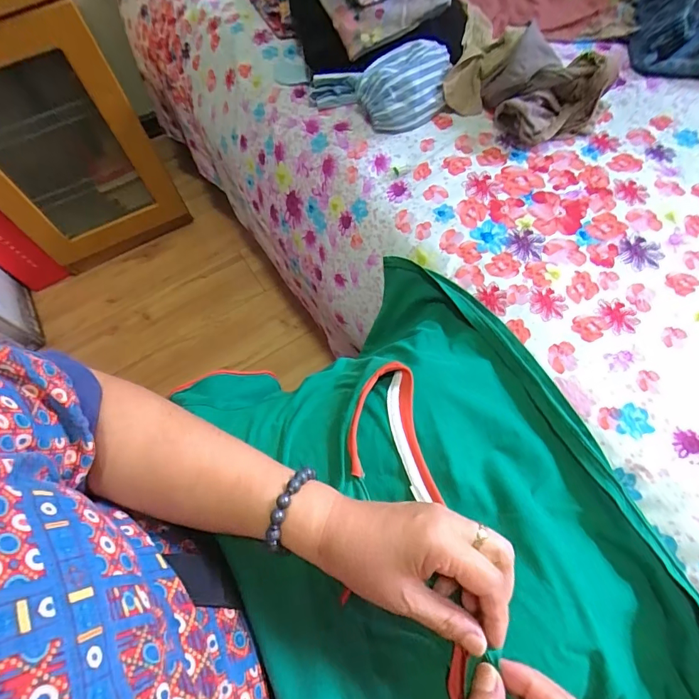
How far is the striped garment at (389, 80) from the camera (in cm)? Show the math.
Endpoints: (310, 101), (448, 53)
Actual size ≈ 18.6 cm
Size in pixels = √((448 - 310)² + (101 - 53)²) = 146 px
Focal length ≈ 420 px
Depth = focal length · actual size / size in pixels = 420 · 18.6 / 146 = 53.5 cm
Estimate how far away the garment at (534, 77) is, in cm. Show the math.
Endpoints: (477, 66), (594, 123)
Actual size ≈ 15.2 cm
Size in pixels = √((594 - 477)² + (123 - 66)²) = 130 px
Depth = focal length · actual size / size in pixels = 420 · 15.2 / 130 = 49.1 cm
